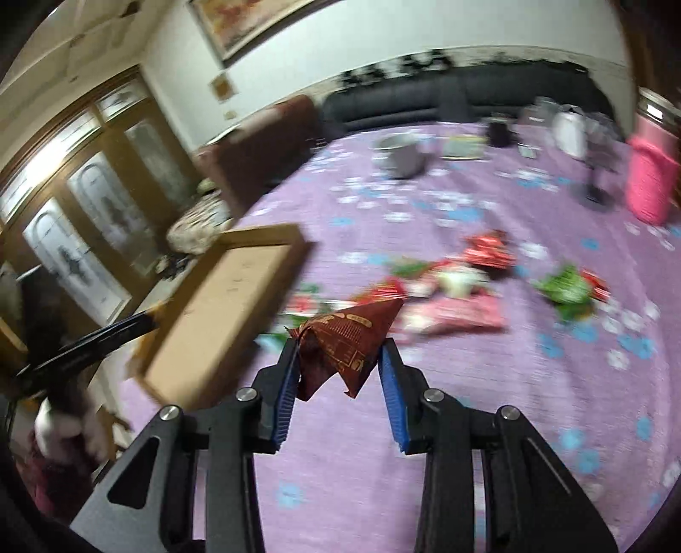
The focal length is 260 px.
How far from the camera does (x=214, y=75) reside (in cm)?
169.7

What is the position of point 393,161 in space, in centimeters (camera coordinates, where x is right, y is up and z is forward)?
(9.0, 19.5, 39.1)

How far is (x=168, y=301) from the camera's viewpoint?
36.3cm

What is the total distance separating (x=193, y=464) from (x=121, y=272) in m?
3.214

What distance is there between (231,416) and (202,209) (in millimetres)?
2587

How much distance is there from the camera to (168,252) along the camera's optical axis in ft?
8.817

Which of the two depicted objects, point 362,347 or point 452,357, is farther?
point 452,357

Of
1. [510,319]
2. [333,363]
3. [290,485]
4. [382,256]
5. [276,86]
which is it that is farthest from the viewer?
[276,86]

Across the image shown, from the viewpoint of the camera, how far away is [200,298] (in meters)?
0.390

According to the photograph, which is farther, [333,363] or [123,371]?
[123,371]

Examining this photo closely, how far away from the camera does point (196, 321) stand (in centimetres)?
35.0

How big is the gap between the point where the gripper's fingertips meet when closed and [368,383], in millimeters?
95

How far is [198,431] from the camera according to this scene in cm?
6.2

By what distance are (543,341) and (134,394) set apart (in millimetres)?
514

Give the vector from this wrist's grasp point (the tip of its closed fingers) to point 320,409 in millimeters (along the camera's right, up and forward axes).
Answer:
(-16, -73, 75)

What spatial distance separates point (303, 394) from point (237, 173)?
1461 mm

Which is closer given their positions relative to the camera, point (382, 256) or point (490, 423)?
point (490, 423)

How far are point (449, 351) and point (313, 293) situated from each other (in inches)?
6.60

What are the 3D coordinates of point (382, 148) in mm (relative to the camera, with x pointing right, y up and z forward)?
(77, 229, 409)

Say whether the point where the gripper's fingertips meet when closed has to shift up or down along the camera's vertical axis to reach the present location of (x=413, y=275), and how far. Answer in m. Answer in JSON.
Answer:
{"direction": "up", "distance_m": 0.042}

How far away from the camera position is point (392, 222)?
343mm

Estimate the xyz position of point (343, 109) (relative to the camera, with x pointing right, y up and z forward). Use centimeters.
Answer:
(3.5, 106.2, 138.0)

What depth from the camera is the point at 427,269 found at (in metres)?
0.250

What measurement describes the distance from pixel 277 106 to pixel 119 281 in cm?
247.4

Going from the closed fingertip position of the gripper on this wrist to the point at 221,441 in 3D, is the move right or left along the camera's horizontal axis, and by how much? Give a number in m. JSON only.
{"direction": "left", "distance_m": 0.033}

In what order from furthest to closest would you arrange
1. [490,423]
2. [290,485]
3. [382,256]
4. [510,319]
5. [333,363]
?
[382,256]
[510,319]
[290,485]
[333,363]
[490,423]

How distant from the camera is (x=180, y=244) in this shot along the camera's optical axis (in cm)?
226.8
